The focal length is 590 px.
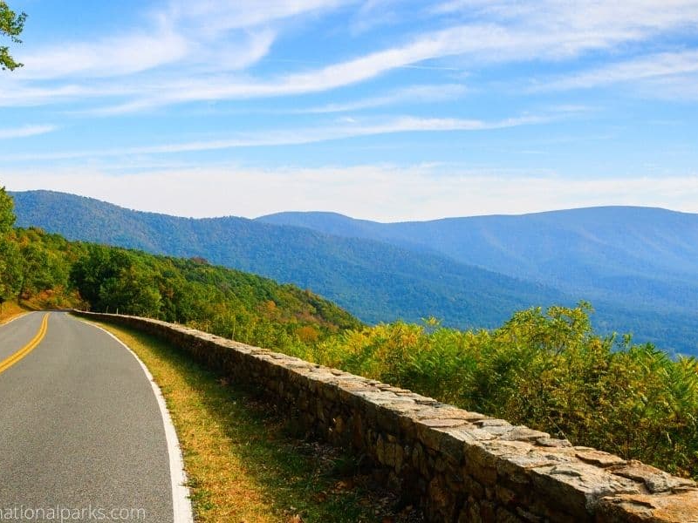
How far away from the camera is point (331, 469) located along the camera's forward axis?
6729 millimetres

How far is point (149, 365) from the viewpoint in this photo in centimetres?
1666

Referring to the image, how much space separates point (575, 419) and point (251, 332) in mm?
18132

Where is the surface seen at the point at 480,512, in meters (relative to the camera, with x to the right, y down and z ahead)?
(0.97, 1.86, 4.33)

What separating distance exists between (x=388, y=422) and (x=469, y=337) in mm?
4269

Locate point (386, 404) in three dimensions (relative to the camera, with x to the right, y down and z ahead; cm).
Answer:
(40, 152, 626)

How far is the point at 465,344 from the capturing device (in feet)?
31.9

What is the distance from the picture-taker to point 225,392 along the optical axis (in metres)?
12.1

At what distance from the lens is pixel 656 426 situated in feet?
18.3

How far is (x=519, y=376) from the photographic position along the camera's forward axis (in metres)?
7.50

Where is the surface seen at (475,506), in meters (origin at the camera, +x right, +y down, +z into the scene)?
(0.95, 1.84, 4.40)

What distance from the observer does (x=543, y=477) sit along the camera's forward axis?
3706 millimetres

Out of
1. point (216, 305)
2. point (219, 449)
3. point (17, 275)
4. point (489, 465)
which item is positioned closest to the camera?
point (489, 465)

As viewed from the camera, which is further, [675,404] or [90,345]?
[90,345]

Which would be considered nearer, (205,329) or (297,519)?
(297,519)

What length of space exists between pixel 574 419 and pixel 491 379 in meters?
1.41

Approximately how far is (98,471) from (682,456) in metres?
5.79

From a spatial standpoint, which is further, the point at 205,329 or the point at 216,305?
the point at 216,305

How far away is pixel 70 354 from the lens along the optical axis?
19.6m

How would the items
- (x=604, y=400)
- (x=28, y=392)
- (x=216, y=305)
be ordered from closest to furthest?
1. (x=604, y=400)
2. (x=28, y=392)
3. (x=216, y=305)

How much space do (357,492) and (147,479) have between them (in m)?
2.15

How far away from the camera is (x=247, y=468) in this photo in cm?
692

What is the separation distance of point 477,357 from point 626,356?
92.0 inches
